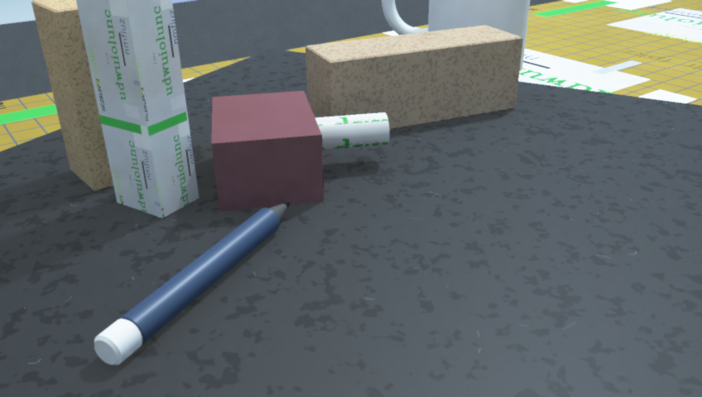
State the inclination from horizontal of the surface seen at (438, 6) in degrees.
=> 90
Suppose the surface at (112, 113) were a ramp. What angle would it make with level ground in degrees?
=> 90
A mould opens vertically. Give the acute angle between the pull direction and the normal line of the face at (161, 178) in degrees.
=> 90
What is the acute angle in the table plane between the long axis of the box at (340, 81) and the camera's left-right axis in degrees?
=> 23
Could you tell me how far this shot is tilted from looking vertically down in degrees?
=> 63
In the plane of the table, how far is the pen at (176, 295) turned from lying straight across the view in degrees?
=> 64
